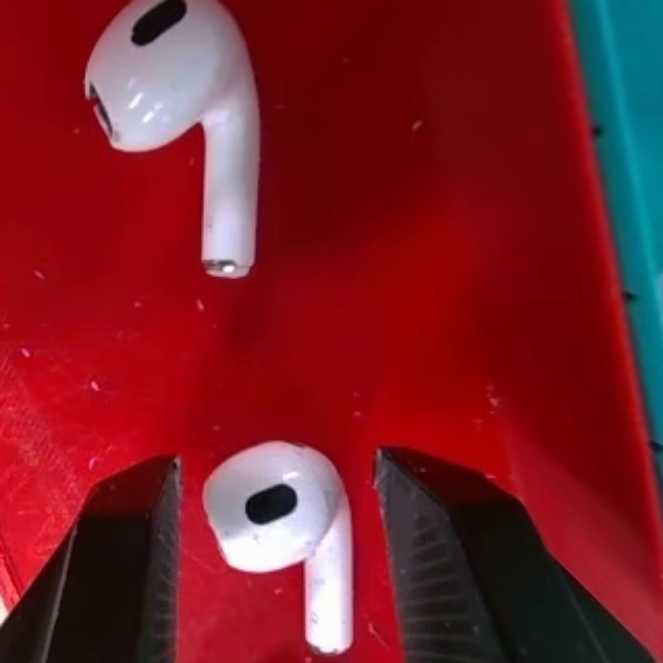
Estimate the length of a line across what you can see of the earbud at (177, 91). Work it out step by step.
Actual span: about 3.2 cm
Opposite edges: (133, 3), (255, 247)
Span in the image = sqrt((255 - 133)^2 + (247 - 3)^2) = 273 px
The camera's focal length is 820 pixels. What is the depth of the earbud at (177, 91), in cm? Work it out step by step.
Depth = focal length * actual span / span in the image = 820 * 3.2 / 273 = 9.6 cm
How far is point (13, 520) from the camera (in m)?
0.12
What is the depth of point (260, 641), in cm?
12.3
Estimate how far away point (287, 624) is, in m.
0.12
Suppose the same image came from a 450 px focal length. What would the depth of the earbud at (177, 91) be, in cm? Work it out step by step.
Depth = focal length * actual span / span in the image = 450 * 3.2 / 273 = 5.3 cm
